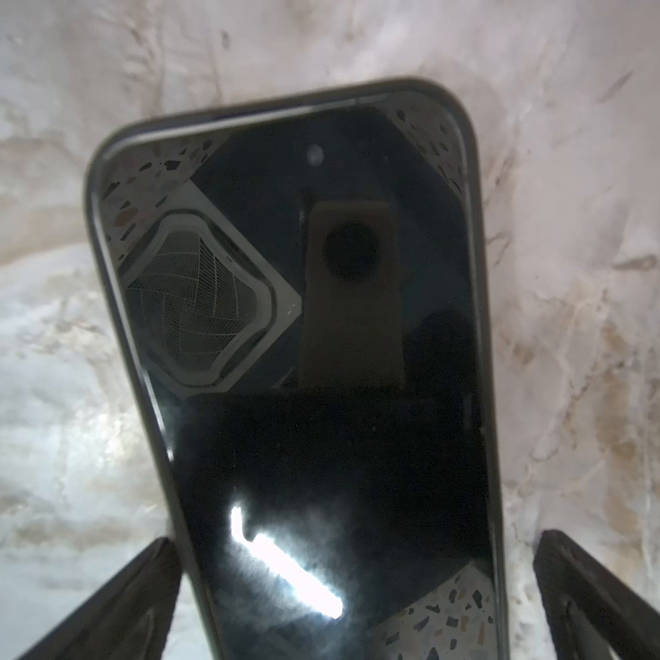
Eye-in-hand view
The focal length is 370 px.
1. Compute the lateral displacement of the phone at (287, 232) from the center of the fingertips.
The side-to-side move that centers the gripper on the phone at (287, 232) is 13 millimeters left.
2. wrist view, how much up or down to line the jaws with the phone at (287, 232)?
For the arm to point straight at the phone at (287, 232), its up/down shift in the gripper's own frame is 73 millimeters up.
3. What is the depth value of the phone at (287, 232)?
The camera sees the phone at (287, 232) at a depth of 75 millimeters.
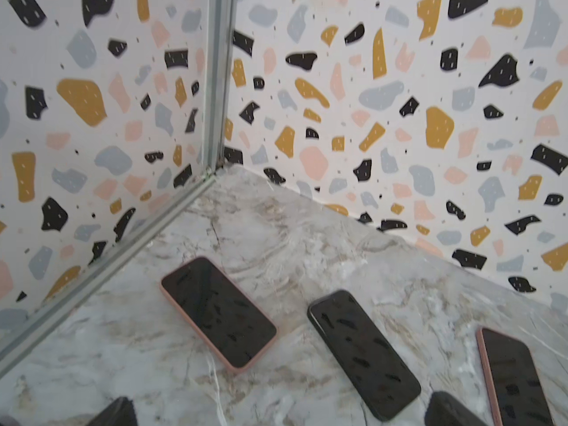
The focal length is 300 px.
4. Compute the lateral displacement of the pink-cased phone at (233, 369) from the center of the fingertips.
The side-to-side move that centers the gripper on the pink-cased phone at (233, 369) is 46 millimeters left.
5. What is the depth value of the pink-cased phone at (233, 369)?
The camera sees the pink-cased phone at (233, 369) at a depth of 319 millimeters.
